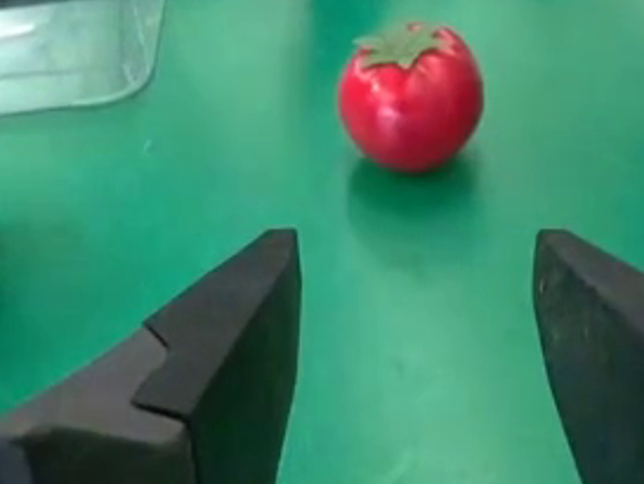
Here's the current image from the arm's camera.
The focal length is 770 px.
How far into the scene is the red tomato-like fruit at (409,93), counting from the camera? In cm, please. 33.5 cm
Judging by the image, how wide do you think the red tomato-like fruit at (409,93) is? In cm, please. 6.6 cm
